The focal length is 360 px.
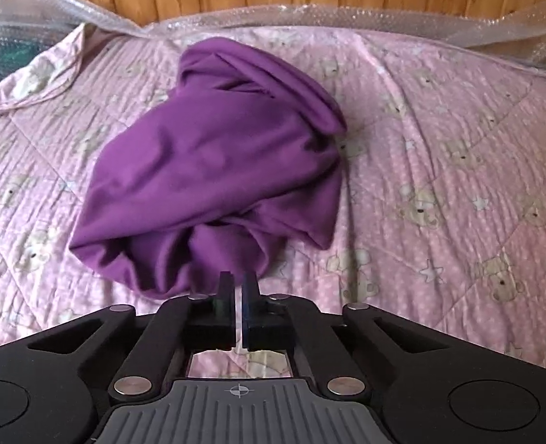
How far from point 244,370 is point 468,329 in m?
0.21

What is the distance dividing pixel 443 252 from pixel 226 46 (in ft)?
1.18

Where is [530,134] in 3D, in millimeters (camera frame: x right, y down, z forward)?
(412, -132, 466)

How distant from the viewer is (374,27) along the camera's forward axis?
1.993ft

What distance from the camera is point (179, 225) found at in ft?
1.13

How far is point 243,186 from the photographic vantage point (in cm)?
35.7

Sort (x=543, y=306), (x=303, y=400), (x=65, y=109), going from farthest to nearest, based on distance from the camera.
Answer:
1. (x=65, y=109)
2. (x=543, y=306)
3. (x=303, y=400)

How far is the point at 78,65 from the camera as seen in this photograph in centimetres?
56.6

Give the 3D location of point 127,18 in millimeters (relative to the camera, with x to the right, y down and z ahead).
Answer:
(-287, -412, 618)

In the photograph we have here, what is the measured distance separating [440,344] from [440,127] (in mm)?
465

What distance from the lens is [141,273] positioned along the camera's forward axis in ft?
1.07

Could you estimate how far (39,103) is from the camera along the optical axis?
1.688 ft

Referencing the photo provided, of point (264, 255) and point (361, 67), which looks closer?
point (264, 255)

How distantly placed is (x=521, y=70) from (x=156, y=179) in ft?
2.37

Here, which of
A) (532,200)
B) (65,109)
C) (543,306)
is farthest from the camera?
(65,109)

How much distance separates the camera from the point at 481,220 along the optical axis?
370mm

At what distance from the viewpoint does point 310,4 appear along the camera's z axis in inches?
23.51

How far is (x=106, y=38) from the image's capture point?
61.0 cm

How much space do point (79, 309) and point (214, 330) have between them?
28.0 cm

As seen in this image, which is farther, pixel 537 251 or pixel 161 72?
pixel 161 72

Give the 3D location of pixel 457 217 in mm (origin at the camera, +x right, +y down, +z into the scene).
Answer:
(205, -4, 373)

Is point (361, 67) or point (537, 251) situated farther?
point (361, 67)

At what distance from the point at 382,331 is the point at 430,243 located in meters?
0.31
